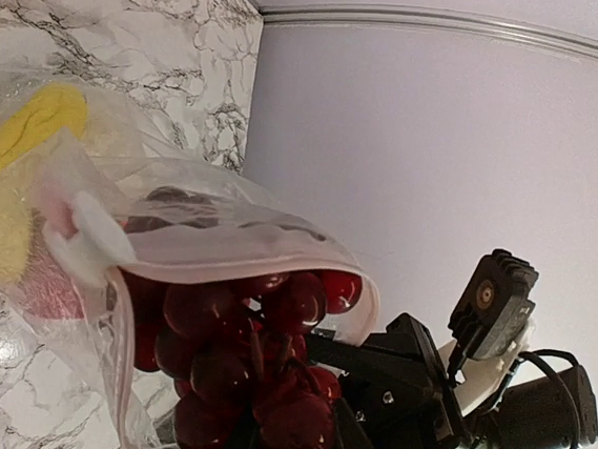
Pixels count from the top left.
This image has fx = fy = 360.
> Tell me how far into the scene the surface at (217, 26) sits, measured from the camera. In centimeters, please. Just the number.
48
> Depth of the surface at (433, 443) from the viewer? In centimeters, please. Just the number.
15
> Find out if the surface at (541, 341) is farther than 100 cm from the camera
no
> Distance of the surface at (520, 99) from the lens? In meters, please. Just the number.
0.54
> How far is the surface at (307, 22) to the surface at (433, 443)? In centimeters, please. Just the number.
70
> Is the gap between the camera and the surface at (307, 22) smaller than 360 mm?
no
